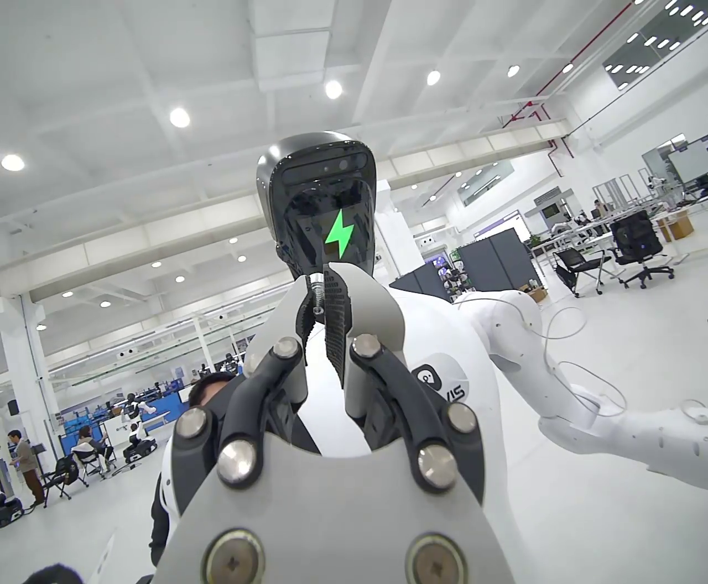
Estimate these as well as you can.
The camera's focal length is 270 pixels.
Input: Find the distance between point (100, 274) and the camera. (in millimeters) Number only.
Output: 4523
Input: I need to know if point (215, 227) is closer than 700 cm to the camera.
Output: yes
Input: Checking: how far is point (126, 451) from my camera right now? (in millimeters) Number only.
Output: 4333
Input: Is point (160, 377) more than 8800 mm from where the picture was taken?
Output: no
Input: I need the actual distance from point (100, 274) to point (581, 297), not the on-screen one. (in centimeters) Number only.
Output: 761.2
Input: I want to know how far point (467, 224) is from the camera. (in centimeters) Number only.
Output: 637.6
